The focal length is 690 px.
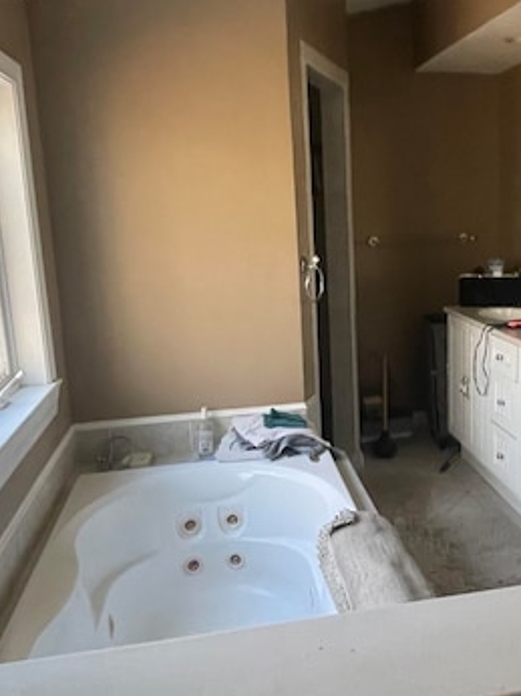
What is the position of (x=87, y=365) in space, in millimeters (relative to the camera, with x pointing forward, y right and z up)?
(2846, -647, -62)

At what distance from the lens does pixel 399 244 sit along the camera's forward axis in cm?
424

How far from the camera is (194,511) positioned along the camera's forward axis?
2.58 meters

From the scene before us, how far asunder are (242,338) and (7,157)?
3.44 feet

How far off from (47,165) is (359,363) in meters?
2.31

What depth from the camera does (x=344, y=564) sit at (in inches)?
74.1

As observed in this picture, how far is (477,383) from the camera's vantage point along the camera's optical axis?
3484mm

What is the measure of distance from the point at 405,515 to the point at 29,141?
225 cm

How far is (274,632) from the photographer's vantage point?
0.71 meters

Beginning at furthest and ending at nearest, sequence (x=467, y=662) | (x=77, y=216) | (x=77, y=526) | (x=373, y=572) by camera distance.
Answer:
(x=77, y=216) → (x=77, y=526) → (x=373, y=572) → (x=467, y=662)

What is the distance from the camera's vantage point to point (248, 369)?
113 inches

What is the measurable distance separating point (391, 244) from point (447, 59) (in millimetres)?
1127

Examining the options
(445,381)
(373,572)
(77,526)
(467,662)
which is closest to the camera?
(467,662)

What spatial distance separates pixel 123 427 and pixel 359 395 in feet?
5.65

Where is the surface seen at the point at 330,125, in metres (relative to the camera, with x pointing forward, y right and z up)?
(3.54, 0.39, 1.16)

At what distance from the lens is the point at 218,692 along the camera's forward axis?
63 cm

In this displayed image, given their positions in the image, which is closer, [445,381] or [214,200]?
[214,200]

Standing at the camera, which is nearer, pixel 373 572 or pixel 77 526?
pixel 373 572

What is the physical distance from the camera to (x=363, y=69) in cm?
406

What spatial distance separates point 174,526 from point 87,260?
41.6 inches

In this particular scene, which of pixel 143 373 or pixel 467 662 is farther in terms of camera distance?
pixel 143 373

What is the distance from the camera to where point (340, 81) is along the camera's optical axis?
11.1 ft

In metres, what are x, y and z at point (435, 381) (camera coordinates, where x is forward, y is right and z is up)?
(4.09, 1.09, -0.20)
